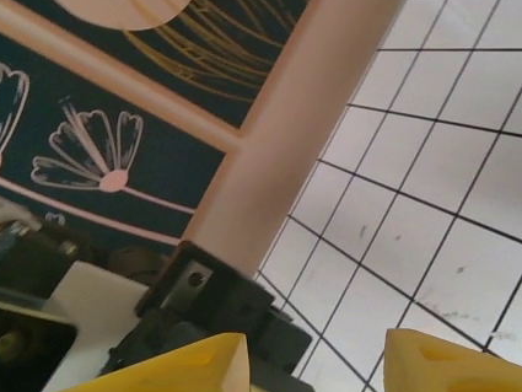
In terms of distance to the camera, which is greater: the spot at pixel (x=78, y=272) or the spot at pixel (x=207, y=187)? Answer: spot at pixel (x=207, y=187)
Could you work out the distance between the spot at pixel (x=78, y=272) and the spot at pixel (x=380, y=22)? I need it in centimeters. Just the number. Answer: 78.9
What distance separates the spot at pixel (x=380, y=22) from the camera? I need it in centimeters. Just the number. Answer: 83.6
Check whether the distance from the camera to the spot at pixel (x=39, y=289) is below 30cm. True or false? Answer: True.
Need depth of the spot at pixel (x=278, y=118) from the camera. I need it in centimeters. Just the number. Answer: 80.8
